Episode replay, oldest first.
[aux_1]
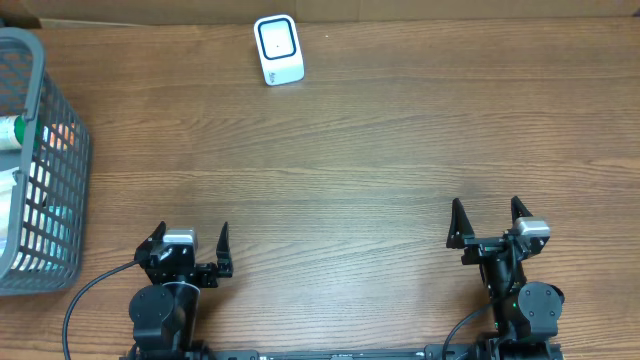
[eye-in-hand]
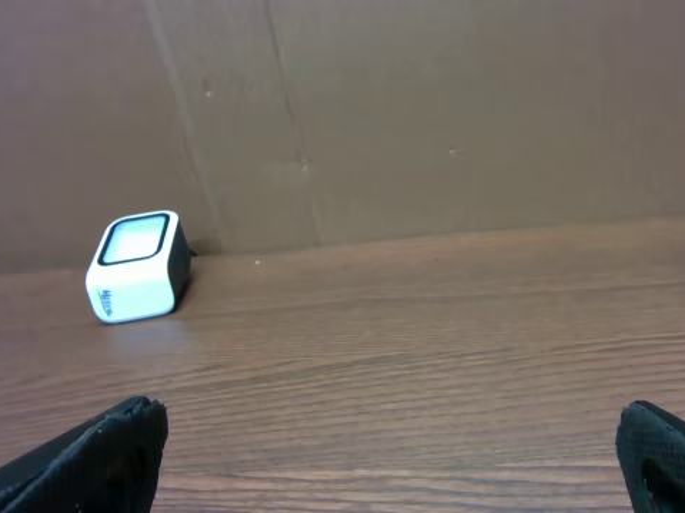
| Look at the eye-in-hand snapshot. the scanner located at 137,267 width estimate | 12.3 centimeters |
